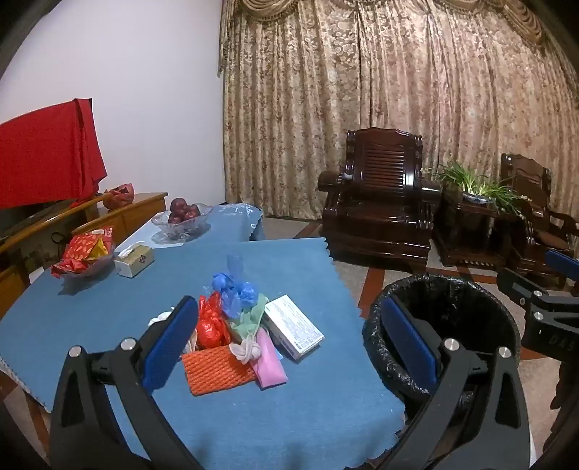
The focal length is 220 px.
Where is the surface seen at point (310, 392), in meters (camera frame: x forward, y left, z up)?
(0.259, -0.027, -0.220)

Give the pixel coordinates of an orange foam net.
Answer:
[218, 368]

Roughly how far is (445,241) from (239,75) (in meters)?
2.822

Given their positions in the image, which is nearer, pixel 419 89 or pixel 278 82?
pixel 419 89

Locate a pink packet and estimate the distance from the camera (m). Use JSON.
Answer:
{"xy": [269, 362], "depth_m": 0.280}

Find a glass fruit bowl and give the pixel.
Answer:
(183,217)

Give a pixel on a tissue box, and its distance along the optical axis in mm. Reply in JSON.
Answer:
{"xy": [134, 260], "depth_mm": 546}

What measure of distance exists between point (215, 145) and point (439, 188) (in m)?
2.413

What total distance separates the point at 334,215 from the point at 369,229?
10.10 inches

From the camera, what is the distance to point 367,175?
1.846 meters

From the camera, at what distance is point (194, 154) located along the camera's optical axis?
215.5 cm

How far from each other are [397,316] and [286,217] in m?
2.530

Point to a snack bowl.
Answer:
[85,253]

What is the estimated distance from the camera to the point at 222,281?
1.168ft

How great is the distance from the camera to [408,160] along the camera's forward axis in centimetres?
166.6

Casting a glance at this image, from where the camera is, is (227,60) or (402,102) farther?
(227,60)

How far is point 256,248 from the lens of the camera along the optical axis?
68.2 centimetres

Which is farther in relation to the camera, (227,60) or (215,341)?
(227,60)

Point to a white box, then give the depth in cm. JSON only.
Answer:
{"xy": [293, 324], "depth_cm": 33.6}

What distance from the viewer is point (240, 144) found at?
8.162 feet

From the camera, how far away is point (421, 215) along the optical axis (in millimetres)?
1279

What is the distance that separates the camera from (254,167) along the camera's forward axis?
2.516m

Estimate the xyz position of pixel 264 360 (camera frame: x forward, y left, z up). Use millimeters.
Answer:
(280, 38, -174)
